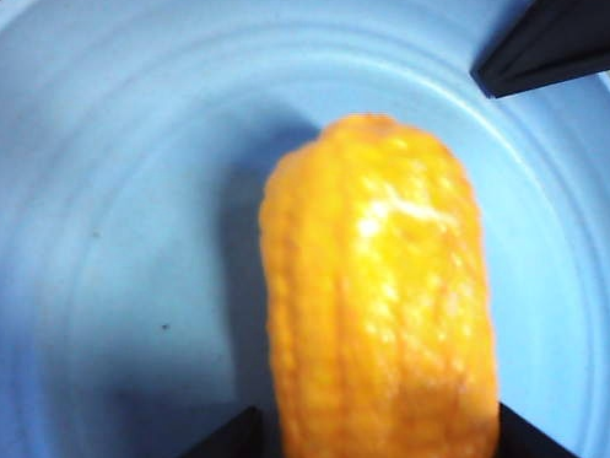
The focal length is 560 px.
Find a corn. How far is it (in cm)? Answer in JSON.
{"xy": [383, 360], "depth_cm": 9.9}
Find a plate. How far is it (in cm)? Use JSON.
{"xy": [140, 113], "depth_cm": 12.4}
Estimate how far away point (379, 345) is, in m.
0.099
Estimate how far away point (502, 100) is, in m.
0.175
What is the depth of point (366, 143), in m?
0.107
